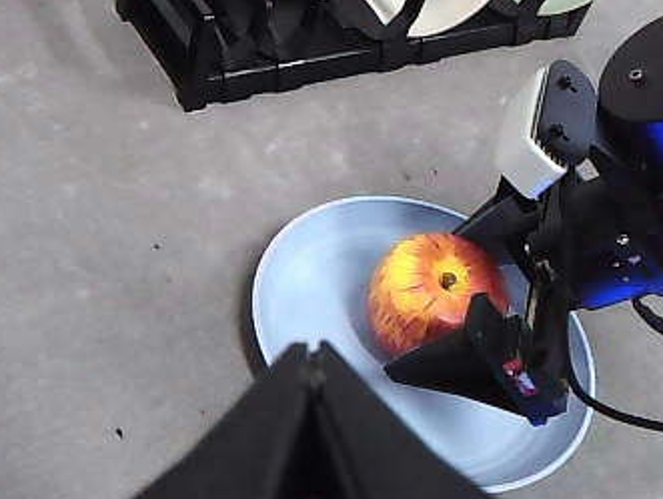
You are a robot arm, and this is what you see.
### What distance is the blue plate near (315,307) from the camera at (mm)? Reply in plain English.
The blue plate near (315,307) has a depth from the camera of 516 millimeters.

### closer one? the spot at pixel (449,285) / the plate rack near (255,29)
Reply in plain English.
Of the spot at pixel (449,285) and the plate rack near (255,29), the one in front from the camera's view is the spot at pixel (449,285).

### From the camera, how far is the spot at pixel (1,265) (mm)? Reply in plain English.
The spot at pixel (1,265) has a depth from the camera of 486 millimeters.

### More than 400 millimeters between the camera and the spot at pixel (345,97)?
Yes

